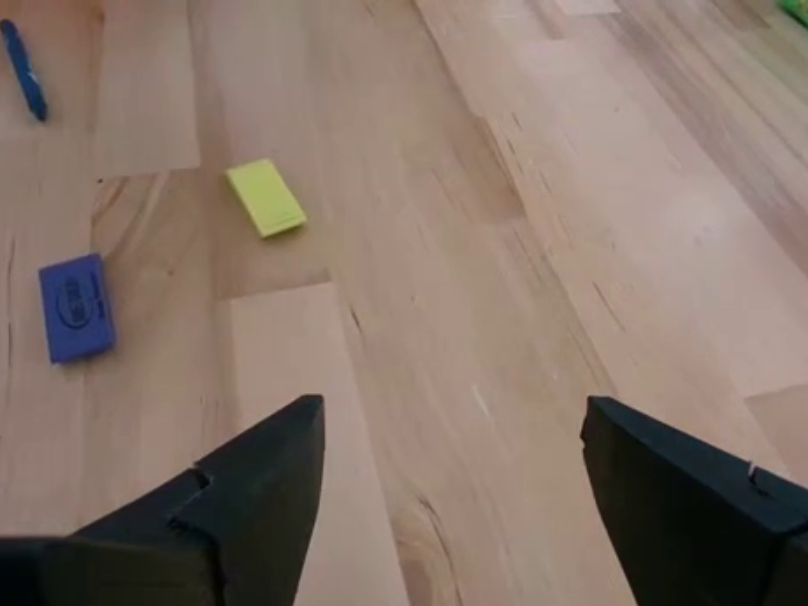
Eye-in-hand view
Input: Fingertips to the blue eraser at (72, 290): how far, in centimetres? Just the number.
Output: 17.1
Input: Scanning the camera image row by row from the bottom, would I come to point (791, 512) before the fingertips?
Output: Yes.
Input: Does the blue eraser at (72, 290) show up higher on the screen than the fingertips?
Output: Yes.
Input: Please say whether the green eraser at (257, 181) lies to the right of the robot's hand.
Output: No.
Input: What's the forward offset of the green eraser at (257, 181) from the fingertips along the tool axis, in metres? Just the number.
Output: 0.162
